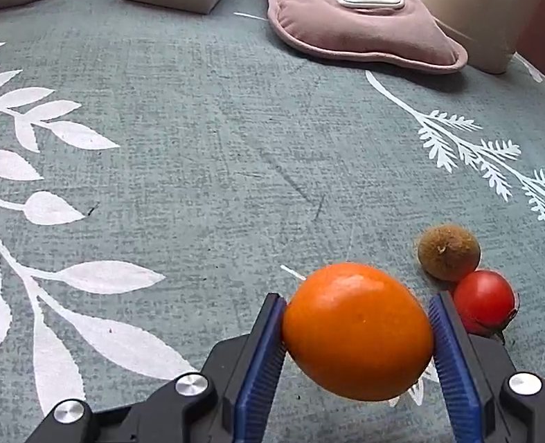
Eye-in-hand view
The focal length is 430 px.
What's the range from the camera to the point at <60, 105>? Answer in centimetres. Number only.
21.4
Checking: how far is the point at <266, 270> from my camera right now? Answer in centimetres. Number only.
17.2
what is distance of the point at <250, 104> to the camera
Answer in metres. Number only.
0.247
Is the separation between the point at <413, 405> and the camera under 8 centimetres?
No
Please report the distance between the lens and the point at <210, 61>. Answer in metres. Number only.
0.265
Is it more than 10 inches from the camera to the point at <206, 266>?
No
